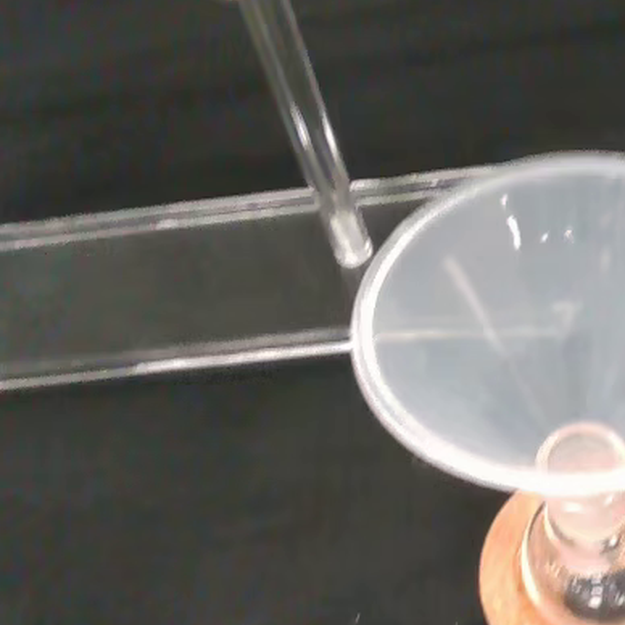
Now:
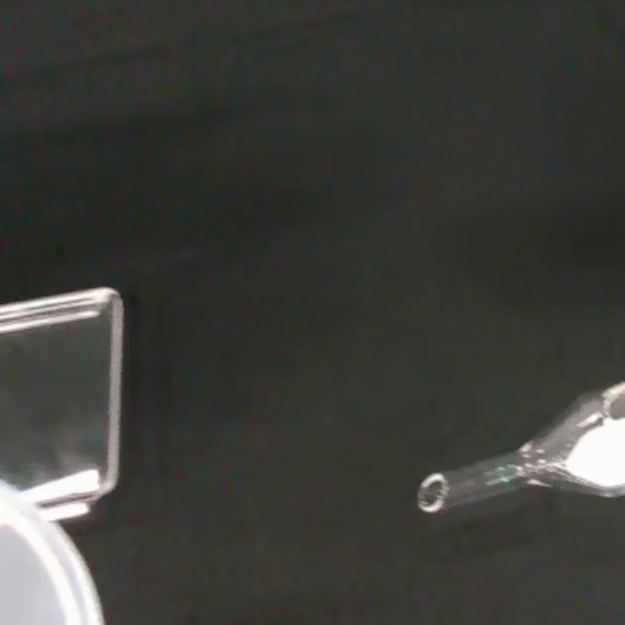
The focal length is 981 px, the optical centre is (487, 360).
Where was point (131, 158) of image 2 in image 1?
[572, 56]
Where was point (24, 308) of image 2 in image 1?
[495, 168]
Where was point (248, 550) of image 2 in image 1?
out of view
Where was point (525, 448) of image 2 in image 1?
out of view
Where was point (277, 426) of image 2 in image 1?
out of view
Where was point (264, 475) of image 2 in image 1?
out of view
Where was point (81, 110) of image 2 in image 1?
[527, 18]
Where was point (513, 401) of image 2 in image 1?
out of view
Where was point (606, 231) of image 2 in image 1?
out of view
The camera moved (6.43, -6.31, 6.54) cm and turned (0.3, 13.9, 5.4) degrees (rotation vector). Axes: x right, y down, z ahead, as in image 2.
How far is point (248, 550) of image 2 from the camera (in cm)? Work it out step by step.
Match in image 1: out of view, so can't triangulate
Estimated depth ≈ 32.1 cm
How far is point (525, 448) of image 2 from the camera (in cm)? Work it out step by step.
Match in image 1: out of view, so can't triangulate
Estimated depth ≈ 33.3 cm
